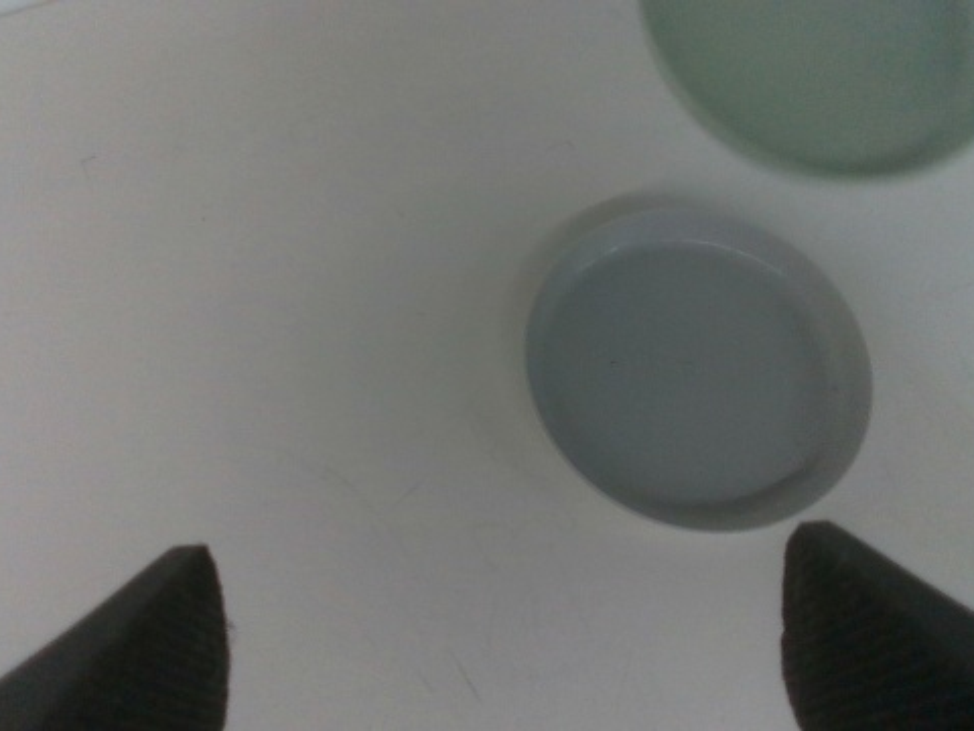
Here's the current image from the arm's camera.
How about the grey bowl at (699, 356), does it exceed 0.4 m across? Return a boolean. -> False
Estimate the distance from the camera to the grey bowl at (699, 356). -> From the viewpoint of this photo, the grey bowl at (699, 356) is 0.516 m away.
